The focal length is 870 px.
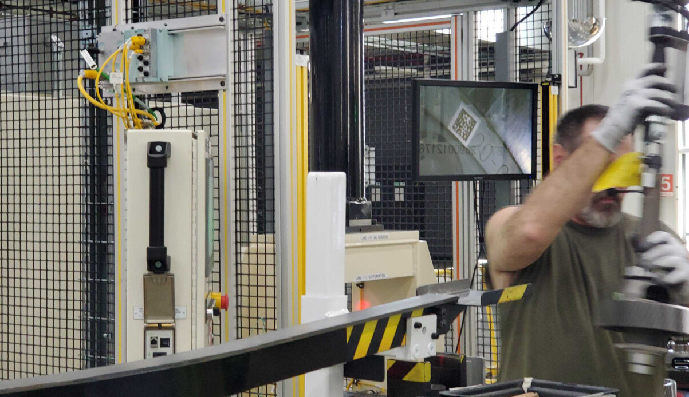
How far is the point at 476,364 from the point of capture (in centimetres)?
341

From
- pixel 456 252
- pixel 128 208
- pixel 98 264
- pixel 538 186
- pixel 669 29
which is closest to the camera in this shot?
pixel 669 29

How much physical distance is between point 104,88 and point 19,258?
0.86 m

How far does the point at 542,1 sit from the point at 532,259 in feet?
8.83

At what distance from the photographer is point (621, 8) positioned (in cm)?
758

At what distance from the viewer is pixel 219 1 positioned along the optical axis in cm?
310

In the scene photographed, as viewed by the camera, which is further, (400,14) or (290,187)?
(400,14)

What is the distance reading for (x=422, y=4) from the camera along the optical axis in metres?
4.91

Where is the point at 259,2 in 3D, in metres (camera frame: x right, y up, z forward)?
(-0.32, 0.73, 3.20)

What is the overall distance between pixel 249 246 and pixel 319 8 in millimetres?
1049

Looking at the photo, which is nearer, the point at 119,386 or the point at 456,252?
the point at 119,386

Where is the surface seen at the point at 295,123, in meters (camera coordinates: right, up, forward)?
(-0.17, 0.26, 3.04)

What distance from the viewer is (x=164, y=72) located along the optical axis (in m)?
3.14

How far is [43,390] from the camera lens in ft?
3.43

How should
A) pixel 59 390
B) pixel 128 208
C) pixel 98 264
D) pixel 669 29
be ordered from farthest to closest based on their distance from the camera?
pixel 98 264 → pixel 128 208 → pixel 669 29 → pixel 59 390

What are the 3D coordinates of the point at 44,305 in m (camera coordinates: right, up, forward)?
(-1.26, -0.45, 3.59)

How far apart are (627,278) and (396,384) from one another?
1752 millimetres

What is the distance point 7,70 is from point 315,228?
9.43ft

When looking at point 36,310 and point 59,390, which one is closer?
point 59,390

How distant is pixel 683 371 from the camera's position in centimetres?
291

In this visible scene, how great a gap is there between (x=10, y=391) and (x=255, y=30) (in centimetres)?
235

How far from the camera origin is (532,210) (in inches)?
86.5

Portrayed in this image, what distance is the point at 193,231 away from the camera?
2.83 metres
